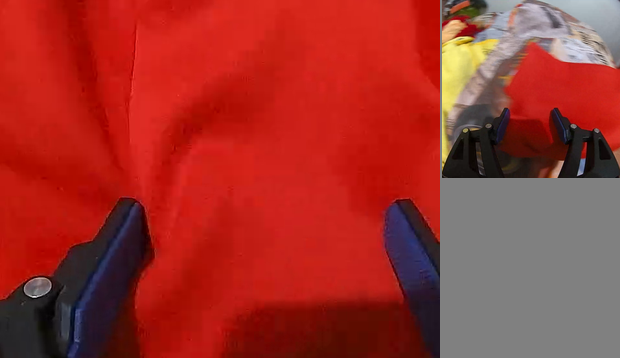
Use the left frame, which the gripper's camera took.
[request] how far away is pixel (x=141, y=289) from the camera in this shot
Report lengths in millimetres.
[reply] 106 millimetres
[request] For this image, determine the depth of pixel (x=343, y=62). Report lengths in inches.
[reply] 4.4 inches
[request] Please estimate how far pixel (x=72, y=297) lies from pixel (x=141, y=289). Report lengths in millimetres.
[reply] 30 millimetres
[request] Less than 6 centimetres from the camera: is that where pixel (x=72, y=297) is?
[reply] No
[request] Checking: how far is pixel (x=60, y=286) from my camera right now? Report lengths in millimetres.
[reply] 81 millimetres
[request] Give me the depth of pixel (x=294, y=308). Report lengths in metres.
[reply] 0.098 metres
